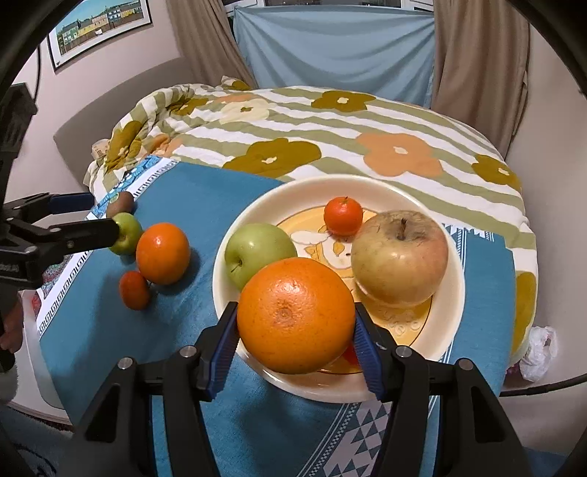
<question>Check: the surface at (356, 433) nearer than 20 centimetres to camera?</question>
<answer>Yep.</answer>
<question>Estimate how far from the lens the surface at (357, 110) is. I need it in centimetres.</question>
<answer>Roughly 78.0 centimetres.</answer>
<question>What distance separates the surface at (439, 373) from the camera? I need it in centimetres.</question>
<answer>Roughly 6.3 centimetres.</answer>
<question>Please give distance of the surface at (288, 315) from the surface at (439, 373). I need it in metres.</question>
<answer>Roughly 0.067 metres.</answer>
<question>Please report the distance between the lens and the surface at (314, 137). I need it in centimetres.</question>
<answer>Roughly 67.0 centimetres.</answer>
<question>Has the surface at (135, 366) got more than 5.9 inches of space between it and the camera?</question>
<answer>Nope.</answer>
